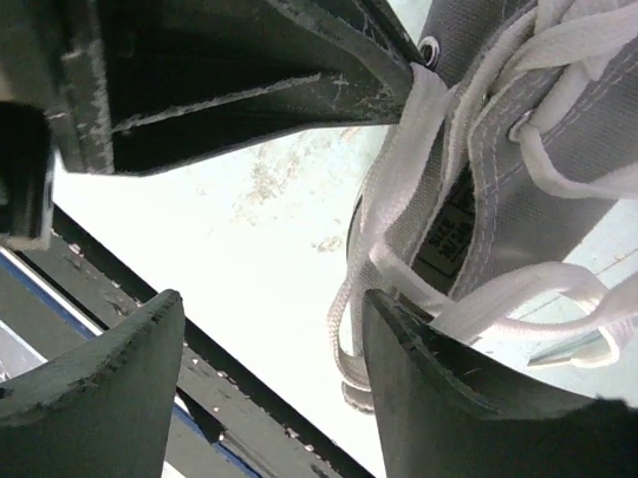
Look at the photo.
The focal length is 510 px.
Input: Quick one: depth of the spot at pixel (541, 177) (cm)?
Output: 12 centimetres
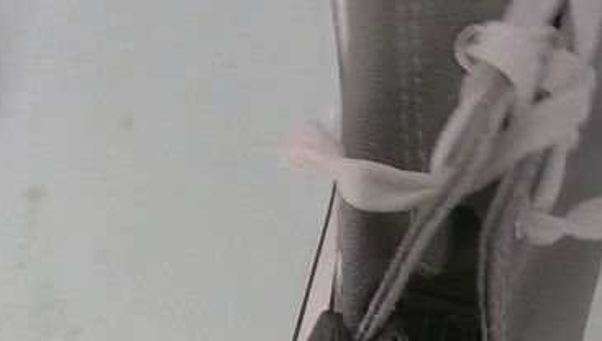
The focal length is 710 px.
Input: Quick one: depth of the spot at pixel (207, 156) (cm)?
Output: 40 centimetres
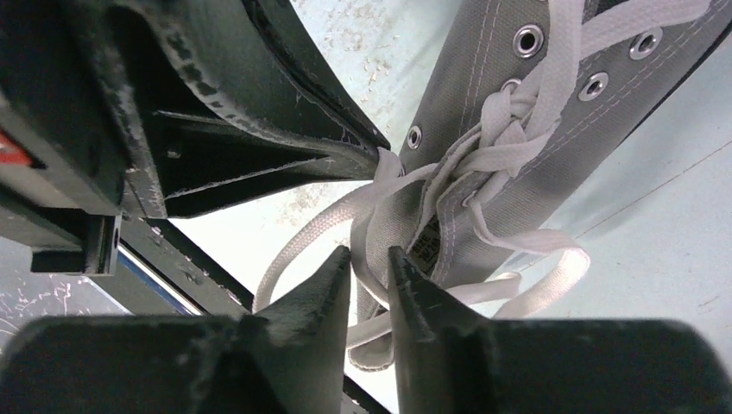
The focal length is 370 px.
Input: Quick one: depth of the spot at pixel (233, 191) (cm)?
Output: 12 centimetres
